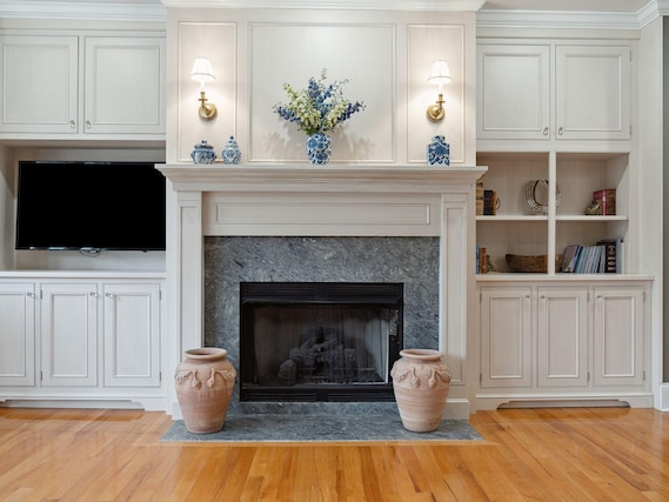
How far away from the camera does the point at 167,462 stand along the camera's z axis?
2819 millimetres

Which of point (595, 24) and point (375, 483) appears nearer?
point (375, 483)

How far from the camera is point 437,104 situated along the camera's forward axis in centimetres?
354

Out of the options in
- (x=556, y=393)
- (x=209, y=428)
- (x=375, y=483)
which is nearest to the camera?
(x=375, y=483)

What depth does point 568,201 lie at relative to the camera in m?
4.24

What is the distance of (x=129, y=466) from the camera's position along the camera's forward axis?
2773mm

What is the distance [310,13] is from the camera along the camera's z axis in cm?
357

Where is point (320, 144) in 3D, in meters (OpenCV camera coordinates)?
(-0.09, -0.68, 3.39)

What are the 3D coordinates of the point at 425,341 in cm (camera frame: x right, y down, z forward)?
(61, 61, 362)

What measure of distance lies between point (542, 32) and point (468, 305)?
80.7 inches

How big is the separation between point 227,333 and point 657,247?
3.06 m

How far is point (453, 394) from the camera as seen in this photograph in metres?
3.56

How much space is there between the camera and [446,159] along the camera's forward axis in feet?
11.4

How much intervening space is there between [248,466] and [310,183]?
5.65 ft

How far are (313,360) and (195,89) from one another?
6.55 ft

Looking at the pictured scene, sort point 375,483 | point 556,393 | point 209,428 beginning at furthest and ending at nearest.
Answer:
point 556,393 > point 209,428 > point 375,483

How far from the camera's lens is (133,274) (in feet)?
12.0

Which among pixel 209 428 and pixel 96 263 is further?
pixel 96 263

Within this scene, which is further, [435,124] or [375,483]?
[435,124]

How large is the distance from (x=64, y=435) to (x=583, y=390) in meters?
3.45

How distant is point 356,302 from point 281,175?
3.22 feet

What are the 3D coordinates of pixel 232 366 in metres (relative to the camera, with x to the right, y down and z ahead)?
(-0.64, 0.73, 3.37)

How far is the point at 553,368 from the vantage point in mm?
3766
